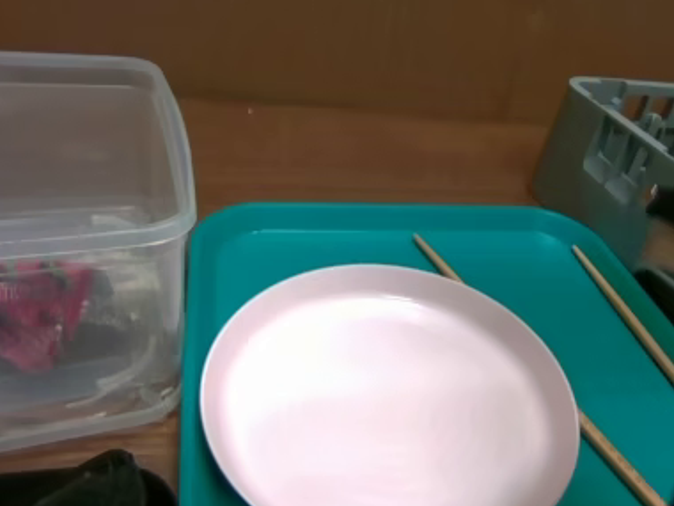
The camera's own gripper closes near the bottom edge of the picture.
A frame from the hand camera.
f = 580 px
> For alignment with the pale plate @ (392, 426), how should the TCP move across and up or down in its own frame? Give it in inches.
It's 0.5 inches left and 4.7 inches down in the gripper's frame.
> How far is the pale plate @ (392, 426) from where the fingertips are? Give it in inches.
I estimate 7.7 inches.
